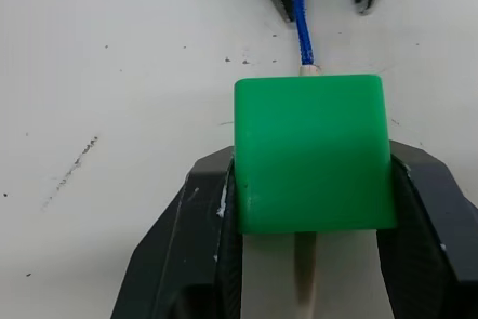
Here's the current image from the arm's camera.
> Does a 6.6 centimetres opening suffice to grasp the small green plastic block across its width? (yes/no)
Yes
